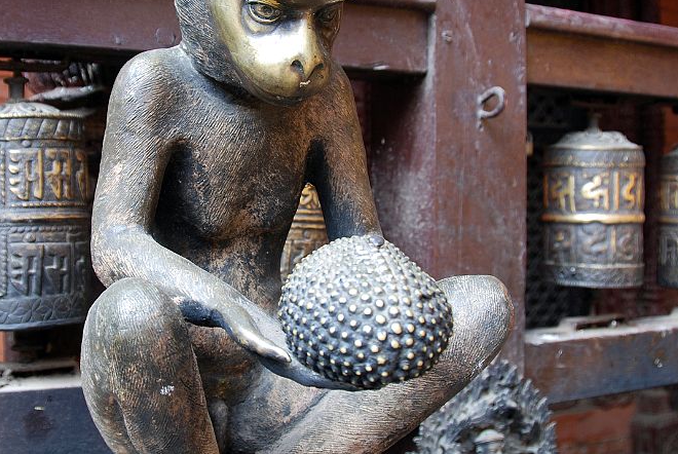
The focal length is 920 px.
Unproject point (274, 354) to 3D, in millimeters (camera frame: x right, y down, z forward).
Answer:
(-80, 157, 1135)

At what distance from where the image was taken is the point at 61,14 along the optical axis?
62.6 inches

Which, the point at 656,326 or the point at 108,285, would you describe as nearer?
the point at 108,285

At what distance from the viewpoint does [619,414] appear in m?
4.63

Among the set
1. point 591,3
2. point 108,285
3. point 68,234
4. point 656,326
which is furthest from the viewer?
point 591,3

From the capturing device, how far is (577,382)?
2.27 m

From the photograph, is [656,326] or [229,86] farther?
[656,326]

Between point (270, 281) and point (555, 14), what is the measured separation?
1044 mm

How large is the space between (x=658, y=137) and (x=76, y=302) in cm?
346

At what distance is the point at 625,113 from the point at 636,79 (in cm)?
208

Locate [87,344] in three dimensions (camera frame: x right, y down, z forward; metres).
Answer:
(-0.33, 0.15, 1.19)

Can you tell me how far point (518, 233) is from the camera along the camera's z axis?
2107 mm

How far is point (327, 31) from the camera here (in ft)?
4.12

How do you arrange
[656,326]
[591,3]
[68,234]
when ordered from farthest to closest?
[591,3] > [656,326] > [68,234]

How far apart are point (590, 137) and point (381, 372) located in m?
1.46

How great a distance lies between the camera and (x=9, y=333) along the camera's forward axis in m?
2.00

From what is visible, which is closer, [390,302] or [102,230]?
[390,302]

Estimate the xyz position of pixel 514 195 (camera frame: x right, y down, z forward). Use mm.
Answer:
(390, -72, 2093)

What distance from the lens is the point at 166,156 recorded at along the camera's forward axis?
1.32 metres

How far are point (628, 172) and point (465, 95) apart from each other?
587mm

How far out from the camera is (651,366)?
242 centimetres

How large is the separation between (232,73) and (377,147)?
0.85 meters

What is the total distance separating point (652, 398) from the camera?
4778mm
